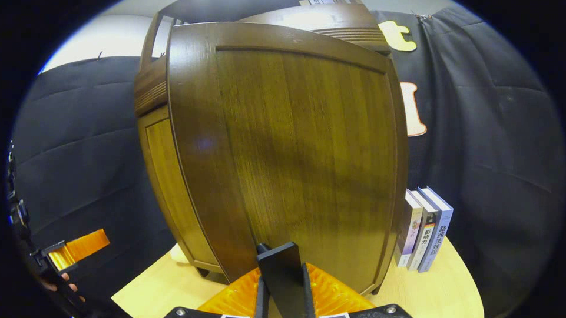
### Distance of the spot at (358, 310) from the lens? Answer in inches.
approximately 2.1 in

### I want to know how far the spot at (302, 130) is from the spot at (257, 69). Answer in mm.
approximately 51 mm

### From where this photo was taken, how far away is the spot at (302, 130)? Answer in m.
approximately 0.114 m

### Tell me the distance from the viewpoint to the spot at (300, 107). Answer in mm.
approximately 112 mm

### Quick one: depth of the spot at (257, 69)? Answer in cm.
approximately 9.8 cm

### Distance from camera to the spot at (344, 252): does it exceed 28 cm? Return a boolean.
false

